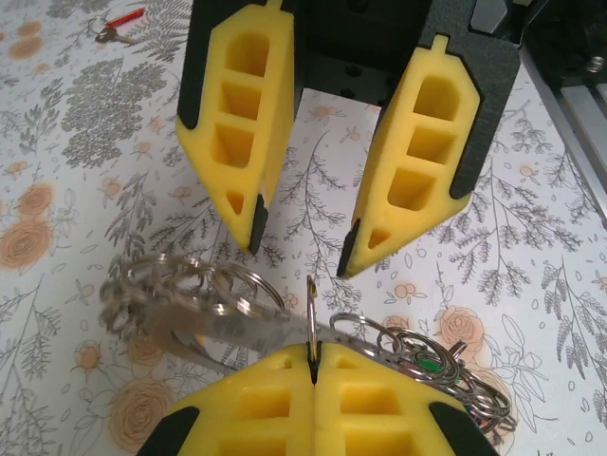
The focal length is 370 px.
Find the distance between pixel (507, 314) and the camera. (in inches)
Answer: 9.0 in.
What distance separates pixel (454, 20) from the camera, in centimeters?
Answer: 9.0 cm.
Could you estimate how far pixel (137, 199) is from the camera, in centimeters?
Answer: 30.0 cm.
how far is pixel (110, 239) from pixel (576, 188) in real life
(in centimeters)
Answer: 35.1 cm.
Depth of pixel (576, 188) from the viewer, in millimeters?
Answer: 269 mm.
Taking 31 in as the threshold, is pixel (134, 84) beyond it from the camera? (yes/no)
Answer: No.
